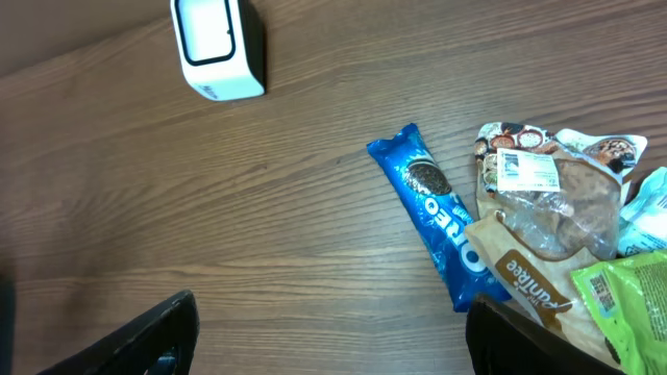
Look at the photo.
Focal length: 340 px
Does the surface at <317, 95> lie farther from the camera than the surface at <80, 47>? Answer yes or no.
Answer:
no
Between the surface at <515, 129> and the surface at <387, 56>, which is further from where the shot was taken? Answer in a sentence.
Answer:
As for the surface at <387, 56> and the surface at <515, 129>, the farther away is the surface at <387, 56>.
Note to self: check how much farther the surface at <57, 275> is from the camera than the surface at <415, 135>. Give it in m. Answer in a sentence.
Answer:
Behind the surface at <415, 135>, at a greater camera distance, sits the surface at <57, 275>, by 0.173 meters.
